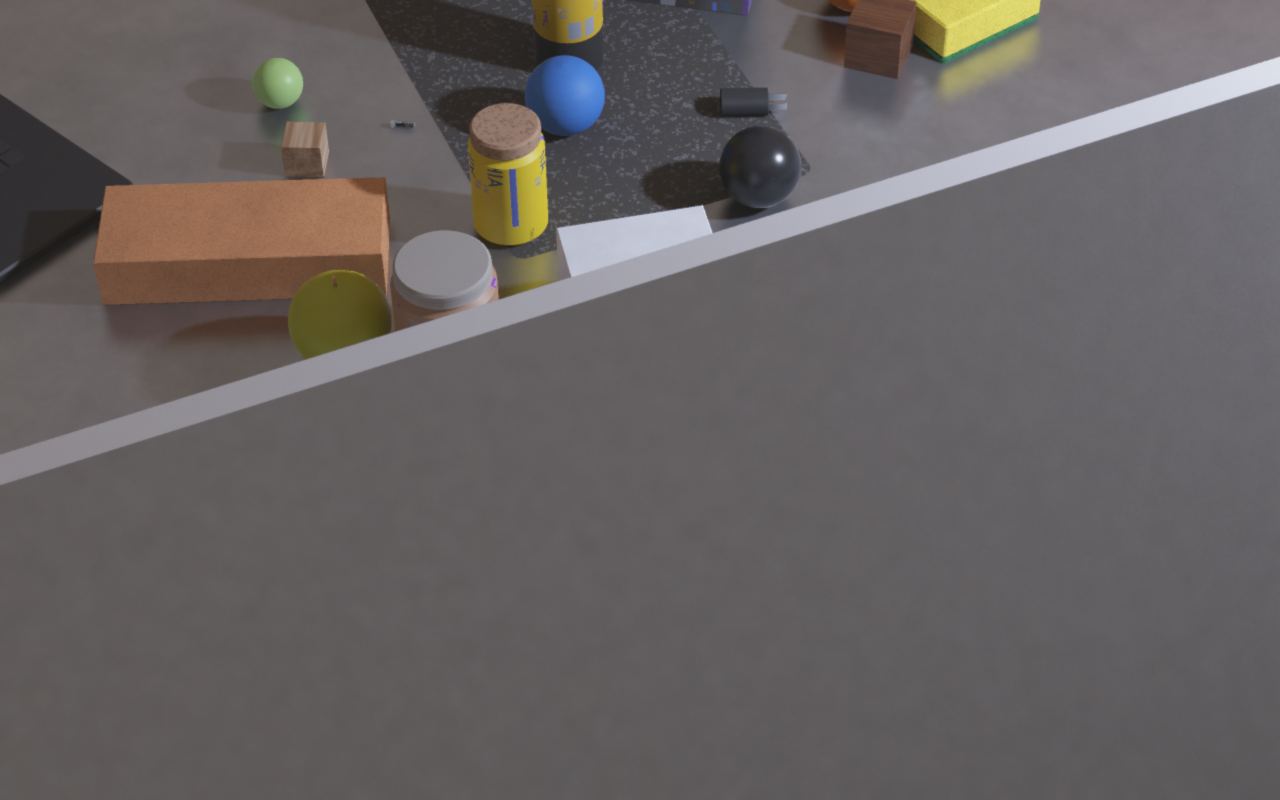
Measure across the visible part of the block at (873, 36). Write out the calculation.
Physical size ~ 5.7 cm
Opposite edges: (846, 34), (912, 40)
Apparent size = sqrt((912 - 846)**2 + (40 - 34)**2) = 66 px
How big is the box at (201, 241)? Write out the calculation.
Physical size ~ 22.8 cm
Opposite edges: (96, 245), (388, 236)
Apparent size = sqrt((388 - 96)**2 + (245 - 236)**2) = 292 px
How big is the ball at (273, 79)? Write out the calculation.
Physical size ~ 4.1 cm
Opposite edges: (259, 65), (294, 100)
Apparent size = sqrt((294 - 259)**2 + (100 - 65)**2) = 49 px
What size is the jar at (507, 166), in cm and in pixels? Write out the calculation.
Physical size ~ 11.4 cm
Opposite edges: (504, 103), (511, 244)
Apparent size = sqrt((511 - 504)**2 + (244 - 103)**2) = 141 px
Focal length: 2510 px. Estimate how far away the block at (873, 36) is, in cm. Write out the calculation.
Distance from the camera = focal length * physical size / apparent size = 2510 * 5.7 / 66 = 216.8 cm
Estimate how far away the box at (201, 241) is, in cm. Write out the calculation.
Distance from the camera = focal length * physical size / apparent size = 2510 * 22.8 / 292 = 196.0 cm
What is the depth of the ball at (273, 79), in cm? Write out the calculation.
Distance from the camera = focal length * physical size / apparent size = 2510 * 4.1 / 49 = 210.0 cm
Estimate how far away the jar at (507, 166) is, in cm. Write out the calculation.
Distance from the camera = focal length * physical size / apparent size = 2510 * 11.4 / 141 = 202.9 cm
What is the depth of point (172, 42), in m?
2.208
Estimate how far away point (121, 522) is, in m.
1.301
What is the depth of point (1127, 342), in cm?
156.5
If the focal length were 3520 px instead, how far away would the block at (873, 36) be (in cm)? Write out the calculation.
Distance from the camera = focal length * physical size / apparent size = 3520 * 5.7 / 66 = 304.0 cm
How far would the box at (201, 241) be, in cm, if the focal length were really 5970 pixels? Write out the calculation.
Distance from the camera = focal length * physical size / apparent size = 5970 * 22.8 / 292 = 466.2 cm
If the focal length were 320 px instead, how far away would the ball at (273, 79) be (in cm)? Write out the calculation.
Distance from the camera = focal length * physical size / apparent size = 320 * 4.1 / 49 = 26.8 cm
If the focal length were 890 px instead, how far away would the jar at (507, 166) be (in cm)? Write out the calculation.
Distance from the camera = focal length * physical size / apparent size = 890 * 11.4 / 141 = 72.0 cm
